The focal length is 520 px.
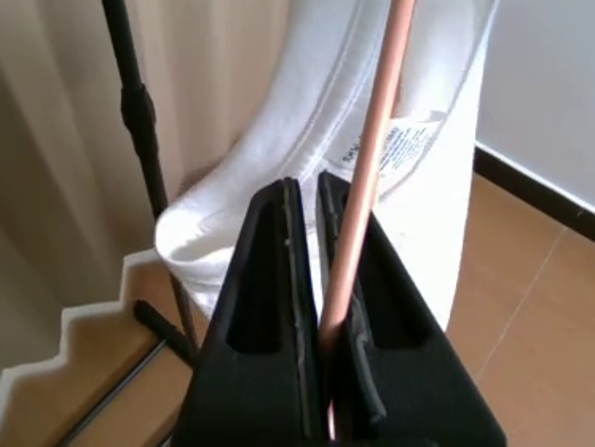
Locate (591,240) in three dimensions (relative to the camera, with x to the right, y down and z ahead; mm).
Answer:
(846, 48, 1556)

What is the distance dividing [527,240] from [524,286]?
16.1 centimetres

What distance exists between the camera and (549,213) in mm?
1598

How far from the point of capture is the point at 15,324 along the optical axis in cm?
98.4

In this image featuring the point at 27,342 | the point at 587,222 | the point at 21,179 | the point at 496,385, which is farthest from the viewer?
the point at 587,222

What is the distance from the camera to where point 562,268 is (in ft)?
4.89

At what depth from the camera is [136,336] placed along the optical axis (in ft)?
4.18

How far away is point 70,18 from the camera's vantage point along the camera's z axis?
0.78 m

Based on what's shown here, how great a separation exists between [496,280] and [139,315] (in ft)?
3.12

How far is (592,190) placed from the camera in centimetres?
148.3

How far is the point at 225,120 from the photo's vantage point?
1259 mm

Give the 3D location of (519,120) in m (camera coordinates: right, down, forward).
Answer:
(0.616, -0.288, 1.489)

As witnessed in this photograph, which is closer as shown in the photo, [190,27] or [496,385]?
[190,27]

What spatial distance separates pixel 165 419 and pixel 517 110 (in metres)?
1.21

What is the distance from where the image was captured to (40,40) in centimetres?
76.5

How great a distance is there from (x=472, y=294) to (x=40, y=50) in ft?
3.84

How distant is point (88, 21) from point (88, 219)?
16.16 inches

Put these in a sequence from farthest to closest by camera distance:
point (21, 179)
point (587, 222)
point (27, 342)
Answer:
point (587, 222) > point (27, 342) > point (21, 179)

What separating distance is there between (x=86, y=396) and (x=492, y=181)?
1305 millimetres

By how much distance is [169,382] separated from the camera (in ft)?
3.98

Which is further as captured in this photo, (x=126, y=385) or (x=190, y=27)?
(x=126, y=385)

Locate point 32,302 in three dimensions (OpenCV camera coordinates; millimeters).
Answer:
(-545, 162, 1044)
